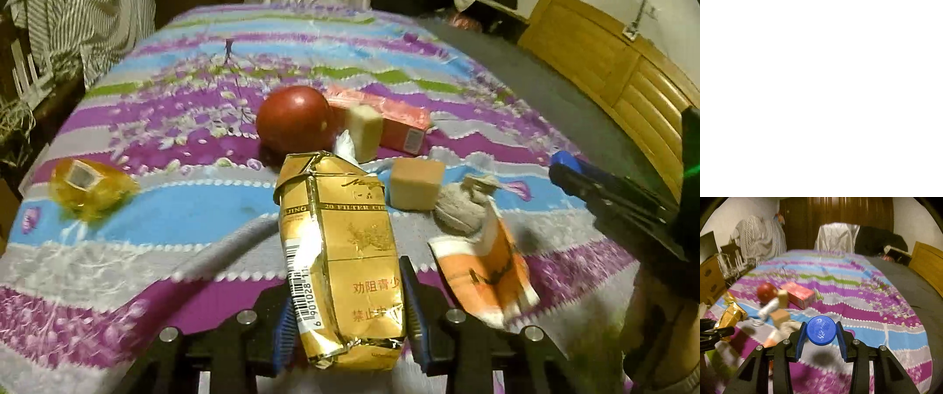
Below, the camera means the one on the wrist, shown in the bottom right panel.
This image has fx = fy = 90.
Q1. does the camera sit more than 200 millimeters from pixel (x=892, y=314)
Reply YES or NO.
A1. YES.

Q2. depth check: the bed @ (x=875, y=306) vs the blue bottle cap @ (x=821, y=330), which is farther
A2. The bed.

Q3. which one closer to camera, pixel (x=745, y=301) or pixel (x=836, y=318)?
A3. Pixel (x=836, y=318).

Q4. depth of pixel (x=799, y=244)
A4. Around 2147 millimeters.

Q5. Distance of pixel (x=875, y=292) from the lens?
A5. Around 340 millimeters.

Q6. Is pixel (x=774, y=273) more in the foreground than pixel (x=857, y=356)? Reply YES or NO.
A6. NO.

